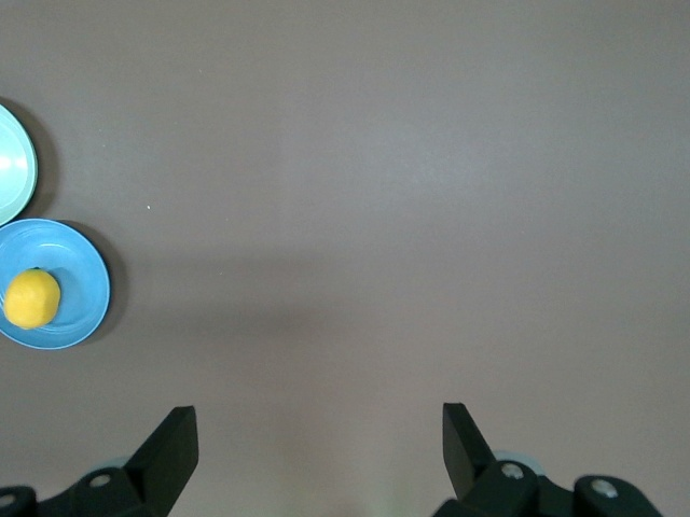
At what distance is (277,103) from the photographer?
59.2cm

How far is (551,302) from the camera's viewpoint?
24.92 inches

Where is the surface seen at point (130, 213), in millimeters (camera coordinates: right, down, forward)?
(-322, -69, 616)

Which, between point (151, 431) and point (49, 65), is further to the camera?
point (151, 431)

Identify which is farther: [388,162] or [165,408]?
[165,408]

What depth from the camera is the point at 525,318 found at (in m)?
0.637

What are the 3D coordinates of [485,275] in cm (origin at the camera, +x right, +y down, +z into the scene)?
(20.7, 2.3, 62.7)

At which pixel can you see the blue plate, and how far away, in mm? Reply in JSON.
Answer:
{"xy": [87, 270], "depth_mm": 617}

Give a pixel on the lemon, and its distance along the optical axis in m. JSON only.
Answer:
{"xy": [31, 298], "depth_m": 0.574}

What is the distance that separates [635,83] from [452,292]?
1.289 ft

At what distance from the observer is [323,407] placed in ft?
2.164

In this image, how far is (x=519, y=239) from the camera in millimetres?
619

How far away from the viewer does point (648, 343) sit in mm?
642

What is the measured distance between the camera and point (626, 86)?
1.923 feet

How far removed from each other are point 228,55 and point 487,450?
61.4 centimetres

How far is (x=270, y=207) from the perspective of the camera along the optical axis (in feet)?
2.013

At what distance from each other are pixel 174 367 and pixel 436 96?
0.568m

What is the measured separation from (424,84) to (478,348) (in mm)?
400
